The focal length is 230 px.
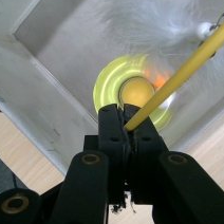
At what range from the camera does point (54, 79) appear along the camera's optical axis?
0.393 meters

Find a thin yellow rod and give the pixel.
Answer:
(199, 51)

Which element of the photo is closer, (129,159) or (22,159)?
(129,159)

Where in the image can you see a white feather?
[156, 17]

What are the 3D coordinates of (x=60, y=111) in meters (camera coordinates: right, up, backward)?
(-0.072, 0.001, -0.318)

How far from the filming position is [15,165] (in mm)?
433

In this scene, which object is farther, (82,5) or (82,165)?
(82,5)

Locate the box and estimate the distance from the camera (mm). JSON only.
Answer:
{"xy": [35, 112], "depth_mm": 249}

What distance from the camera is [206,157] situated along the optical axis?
1.272 ft

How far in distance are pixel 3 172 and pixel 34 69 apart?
977mm

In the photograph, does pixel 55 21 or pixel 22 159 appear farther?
pixel 22 159

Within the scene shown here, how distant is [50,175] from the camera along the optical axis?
427 mm

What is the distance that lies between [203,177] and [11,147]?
1.398 ft

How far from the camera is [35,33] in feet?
1.265

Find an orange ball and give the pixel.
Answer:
[136,91]

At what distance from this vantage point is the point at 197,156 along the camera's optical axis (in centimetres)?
38.9

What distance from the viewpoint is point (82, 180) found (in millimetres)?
64

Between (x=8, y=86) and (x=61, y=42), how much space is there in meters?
0.167

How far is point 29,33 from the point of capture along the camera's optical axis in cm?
38.7

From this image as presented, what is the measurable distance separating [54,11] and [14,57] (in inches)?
4.15

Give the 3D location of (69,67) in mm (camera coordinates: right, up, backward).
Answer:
(-73, 77, -388)
